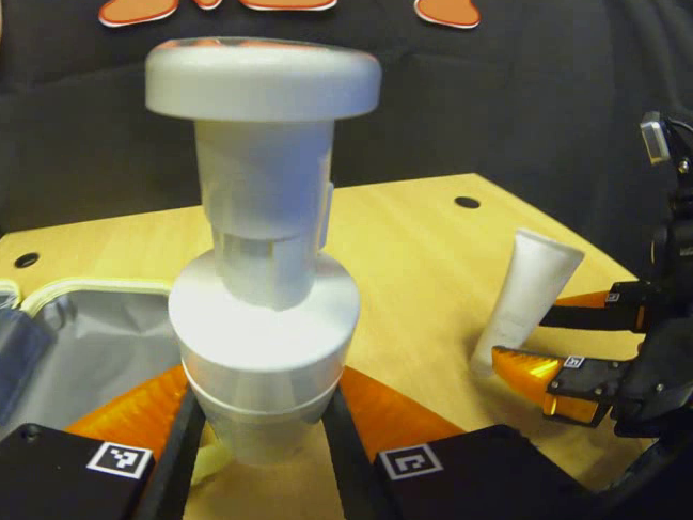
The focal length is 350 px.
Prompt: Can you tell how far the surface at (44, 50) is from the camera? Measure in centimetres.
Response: Approximately 27.3 cm.

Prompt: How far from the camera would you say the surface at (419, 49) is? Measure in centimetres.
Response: Approximately 53.0 cm.

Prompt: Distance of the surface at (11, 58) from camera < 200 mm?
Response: No.

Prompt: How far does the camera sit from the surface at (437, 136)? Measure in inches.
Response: Approximately 27.2 in.

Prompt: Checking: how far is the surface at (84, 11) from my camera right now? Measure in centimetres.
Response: Approximately 26.1 cm.

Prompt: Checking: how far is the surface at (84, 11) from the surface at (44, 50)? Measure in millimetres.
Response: Approximately 103 mm.

